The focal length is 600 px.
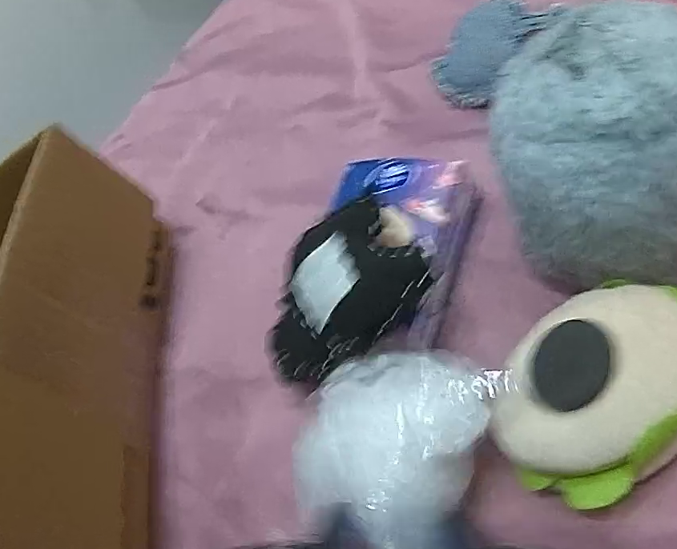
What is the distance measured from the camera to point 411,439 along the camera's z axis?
0.131m

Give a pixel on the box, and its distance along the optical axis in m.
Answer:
(11,377), 0.187 m

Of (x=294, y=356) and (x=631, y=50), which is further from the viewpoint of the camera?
(x=294, y=356)

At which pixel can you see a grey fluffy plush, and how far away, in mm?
[631, 138], 130 mm

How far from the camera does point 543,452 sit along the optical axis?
0.441 ft

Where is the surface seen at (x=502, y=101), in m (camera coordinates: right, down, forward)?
(0.047, -0.052, 0.167)

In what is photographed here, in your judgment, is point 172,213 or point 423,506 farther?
point 172,213

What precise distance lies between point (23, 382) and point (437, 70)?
230 millimetres

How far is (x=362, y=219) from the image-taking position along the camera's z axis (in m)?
0.195

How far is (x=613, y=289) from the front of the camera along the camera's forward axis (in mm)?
145

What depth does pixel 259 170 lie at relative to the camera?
0.311m

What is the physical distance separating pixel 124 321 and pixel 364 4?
0.249 m

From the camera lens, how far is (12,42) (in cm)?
113.4

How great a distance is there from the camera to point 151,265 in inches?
11.05

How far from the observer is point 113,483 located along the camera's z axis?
21.0 cm

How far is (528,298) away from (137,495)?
16.8 cm

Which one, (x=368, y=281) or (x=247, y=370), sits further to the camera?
(x=247, y=370)

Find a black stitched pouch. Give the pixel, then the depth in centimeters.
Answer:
(351, 287), 18.2 centimeters

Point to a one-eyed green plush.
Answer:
(602, 388)

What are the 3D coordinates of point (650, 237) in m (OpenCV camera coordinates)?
(0.079, -0.012, 0.139)

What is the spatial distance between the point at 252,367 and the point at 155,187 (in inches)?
6.85

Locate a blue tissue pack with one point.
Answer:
(422,194)
